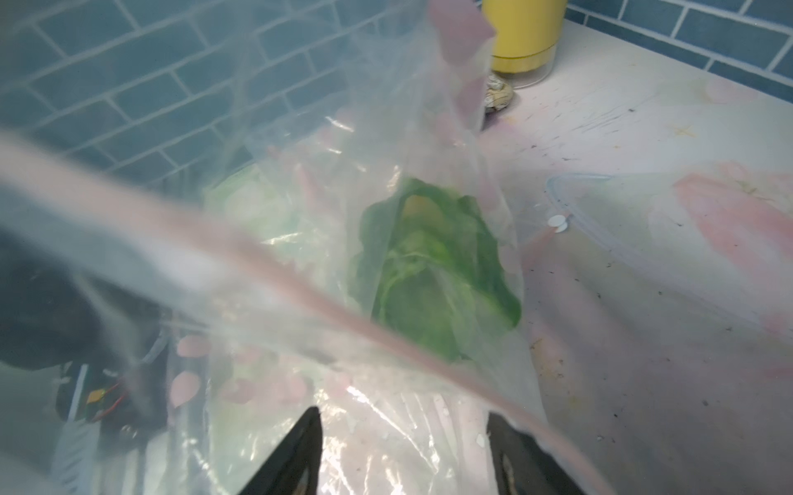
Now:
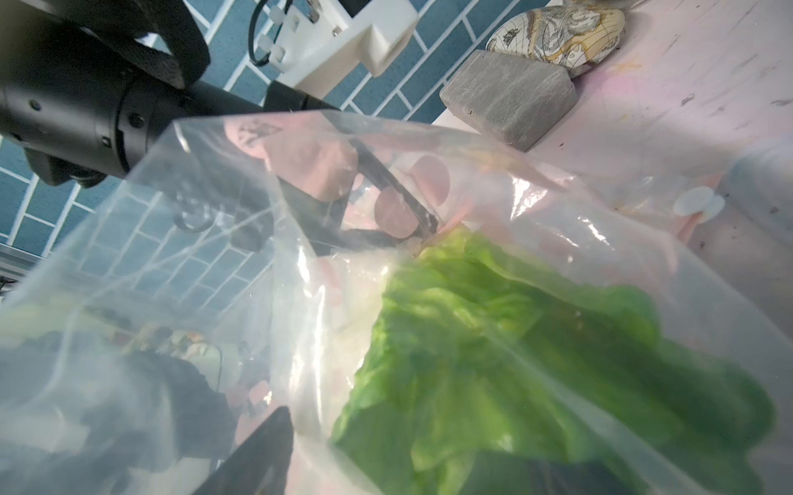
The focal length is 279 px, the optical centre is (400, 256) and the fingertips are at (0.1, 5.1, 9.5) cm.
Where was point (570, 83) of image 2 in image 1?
[485, 115]
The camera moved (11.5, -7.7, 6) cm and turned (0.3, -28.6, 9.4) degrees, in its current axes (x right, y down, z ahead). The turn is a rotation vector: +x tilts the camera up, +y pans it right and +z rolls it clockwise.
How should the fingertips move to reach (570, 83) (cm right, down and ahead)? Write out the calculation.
In image 1: (485, 115)
Lens distortion: small
Corrected for the turn = (485, 115) rotated by (-0.3, 28.6, -9.4) degrees = (644, 41)
Parallax in x = 644 − 570 = 74 px
Pixels from centre = 644 − 400 = 244 px
Depth = (focal length × move right − pixels from centre × move ahead) / parallax = (279 × 11.5 − 244 × 6) / 74 = (3208.5 − 1464) / 74 = 1744.5 / 74 = 23.6 cm
Right of the camera ≈ 14.4 cm
Down from the camera ≈ -13.7 cm
Offset = (right, down, depth) − fingertips = (14.4, -13.7, 23.6) − (0.1, 5.1, 9.5) = (14.3, -18.8, 14.1) cm
Between the fingers? no
